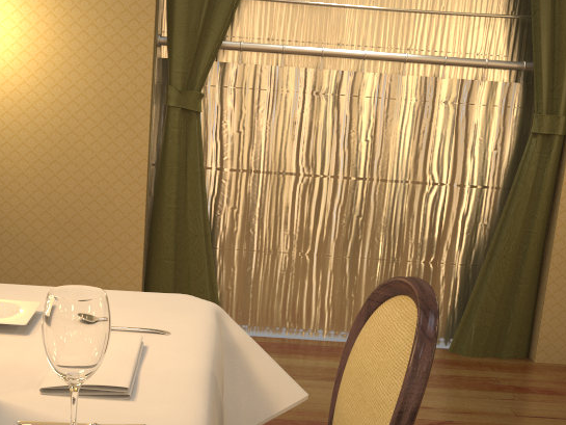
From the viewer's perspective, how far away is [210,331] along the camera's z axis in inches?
71.8

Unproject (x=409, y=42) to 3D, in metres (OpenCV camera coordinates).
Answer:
(0.57, -0.76, 4.28)

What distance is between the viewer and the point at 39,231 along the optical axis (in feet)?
13.4

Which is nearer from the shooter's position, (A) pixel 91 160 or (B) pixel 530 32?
(A) pixel 91 160

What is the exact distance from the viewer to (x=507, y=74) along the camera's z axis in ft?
14.2

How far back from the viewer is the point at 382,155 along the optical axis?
431 centimetres

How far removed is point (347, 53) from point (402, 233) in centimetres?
87

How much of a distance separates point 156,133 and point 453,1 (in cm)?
146

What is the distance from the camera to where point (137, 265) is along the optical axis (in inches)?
163

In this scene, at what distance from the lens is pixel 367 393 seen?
1.50m

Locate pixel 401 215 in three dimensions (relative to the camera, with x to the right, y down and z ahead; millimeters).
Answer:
(551, 17, 4363)

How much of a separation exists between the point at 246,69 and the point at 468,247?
133cm

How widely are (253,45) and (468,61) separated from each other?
0.96 m

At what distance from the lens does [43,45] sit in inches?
155

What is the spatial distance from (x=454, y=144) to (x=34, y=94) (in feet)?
6.24

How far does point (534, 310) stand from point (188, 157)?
1.76m

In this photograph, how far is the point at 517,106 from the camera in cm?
431

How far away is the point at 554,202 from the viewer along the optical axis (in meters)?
4.29

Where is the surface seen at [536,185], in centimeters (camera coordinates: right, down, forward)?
(113, -12, 423)

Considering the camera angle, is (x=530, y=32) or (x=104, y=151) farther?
(x=530, y=32)
